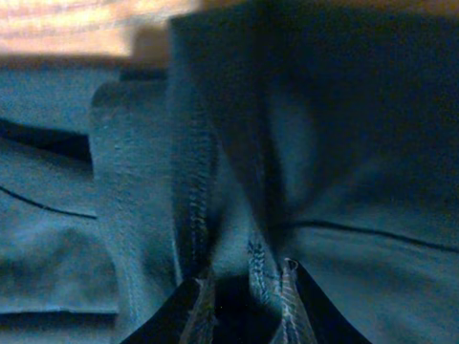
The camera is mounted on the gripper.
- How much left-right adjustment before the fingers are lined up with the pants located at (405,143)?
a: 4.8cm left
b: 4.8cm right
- b
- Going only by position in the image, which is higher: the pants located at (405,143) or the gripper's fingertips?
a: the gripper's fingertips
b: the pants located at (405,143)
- b
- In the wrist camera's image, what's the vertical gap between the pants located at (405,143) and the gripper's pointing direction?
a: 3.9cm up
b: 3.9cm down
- a
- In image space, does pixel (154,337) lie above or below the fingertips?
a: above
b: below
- b
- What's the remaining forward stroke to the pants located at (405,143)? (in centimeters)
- 1.8cm.
